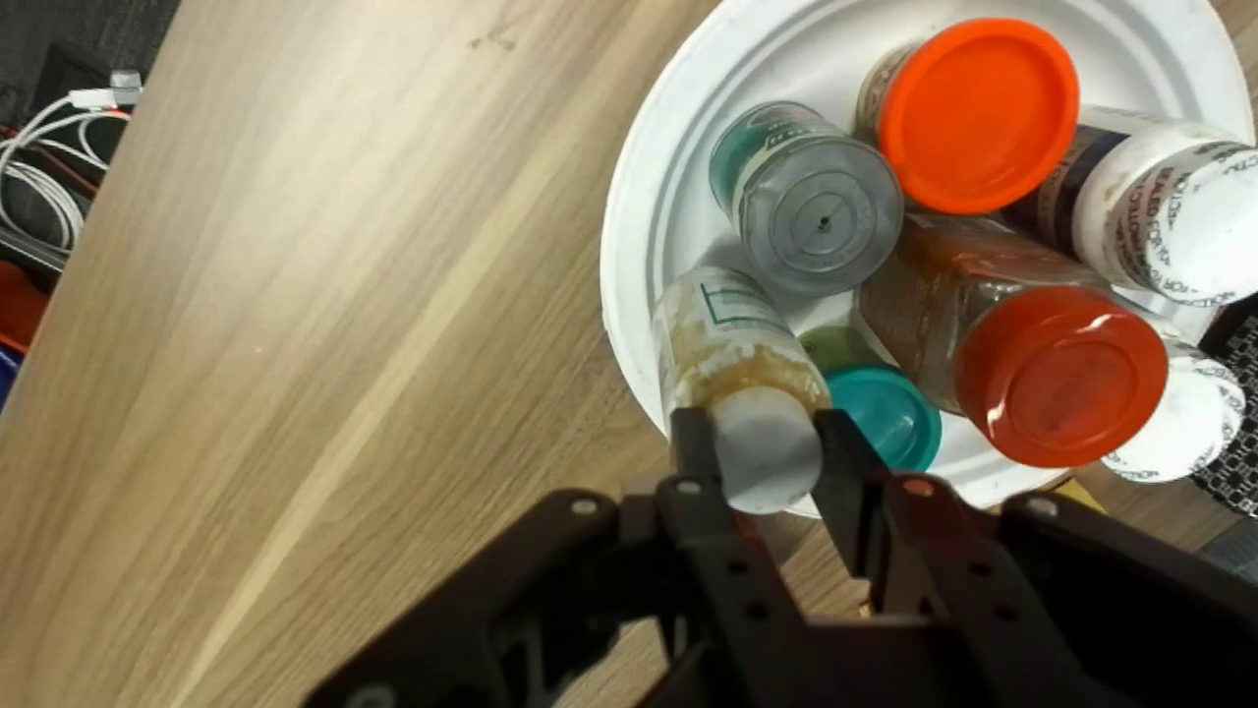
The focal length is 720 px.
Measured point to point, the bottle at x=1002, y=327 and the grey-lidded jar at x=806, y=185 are 2.4 in apart.
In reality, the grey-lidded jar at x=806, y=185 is 1.6 in wide.
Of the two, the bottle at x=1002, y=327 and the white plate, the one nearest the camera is the bottle.
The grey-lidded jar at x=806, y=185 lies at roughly 7.5 in from the camera.
